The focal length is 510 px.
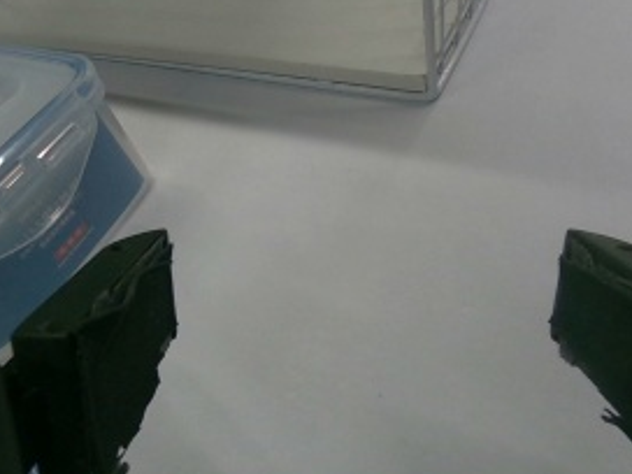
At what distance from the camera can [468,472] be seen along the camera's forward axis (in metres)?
0.150

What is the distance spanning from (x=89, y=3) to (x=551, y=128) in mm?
339

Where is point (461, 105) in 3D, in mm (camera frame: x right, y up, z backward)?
(70, 63, -241)

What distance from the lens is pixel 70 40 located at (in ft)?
1.142

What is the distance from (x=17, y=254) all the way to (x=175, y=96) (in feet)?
0.455

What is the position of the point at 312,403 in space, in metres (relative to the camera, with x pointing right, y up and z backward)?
(-0.001, -0.057, -0.173)

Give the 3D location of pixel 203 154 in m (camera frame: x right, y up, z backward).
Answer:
(-0.058, 0.043, -0.262)

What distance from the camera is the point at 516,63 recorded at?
0.251 meters

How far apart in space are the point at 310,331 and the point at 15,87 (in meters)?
0.156

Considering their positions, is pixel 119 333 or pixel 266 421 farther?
pixel 266 421

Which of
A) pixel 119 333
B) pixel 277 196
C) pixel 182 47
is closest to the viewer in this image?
pixel 119 333

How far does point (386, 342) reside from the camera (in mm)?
179

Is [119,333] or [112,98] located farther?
[112,98]

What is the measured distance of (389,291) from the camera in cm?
19.1

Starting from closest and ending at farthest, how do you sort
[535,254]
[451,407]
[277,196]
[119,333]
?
1. [119,333]
2. [451,407]
3. [535,254]
4. [277,196]

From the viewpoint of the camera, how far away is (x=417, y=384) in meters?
0.168

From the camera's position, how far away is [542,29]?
0.861 ft

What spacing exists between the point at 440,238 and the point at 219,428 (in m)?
0.108

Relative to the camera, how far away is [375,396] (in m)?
0.169

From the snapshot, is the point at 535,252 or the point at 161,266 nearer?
the point at 161,266

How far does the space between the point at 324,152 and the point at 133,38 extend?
173 mm

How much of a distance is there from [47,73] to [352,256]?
5.75 inches

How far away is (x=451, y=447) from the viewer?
15.5 cm
